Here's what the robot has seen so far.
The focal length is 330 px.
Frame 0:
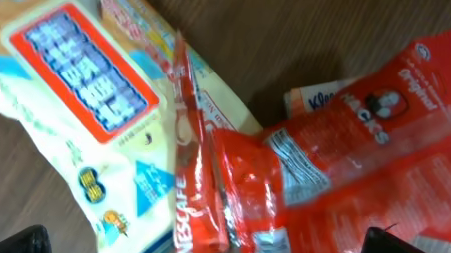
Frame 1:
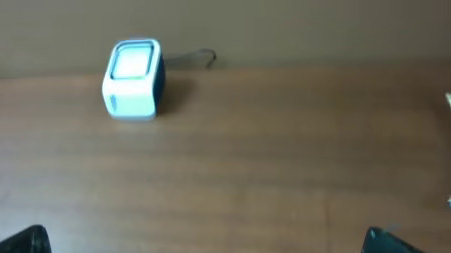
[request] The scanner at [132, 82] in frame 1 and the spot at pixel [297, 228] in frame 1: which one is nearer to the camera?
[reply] Going with the spot at pixel [297, 228] in frame 1.
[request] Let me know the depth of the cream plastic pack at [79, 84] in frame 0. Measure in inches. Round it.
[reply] Its depth is about 7in.
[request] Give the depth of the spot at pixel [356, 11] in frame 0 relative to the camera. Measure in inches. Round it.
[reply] Around 9in.
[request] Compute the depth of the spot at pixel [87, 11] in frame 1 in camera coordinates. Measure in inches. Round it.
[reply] It's 23in away.
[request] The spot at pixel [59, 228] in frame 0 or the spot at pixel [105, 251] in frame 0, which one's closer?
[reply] The spot at pixel [105, 251] in frame 0 is nearer the lens.
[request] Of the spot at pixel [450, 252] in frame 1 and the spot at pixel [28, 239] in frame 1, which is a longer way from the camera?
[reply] The spot at pixel [450, 252] in frame 1 is the more distant one.
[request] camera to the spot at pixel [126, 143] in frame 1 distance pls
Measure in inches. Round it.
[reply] Approximately 20in.
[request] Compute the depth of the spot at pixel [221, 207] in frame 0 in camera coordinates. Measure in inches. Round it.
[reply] The camera is 7in from the spot at pixel [221, 207] in frame 0.
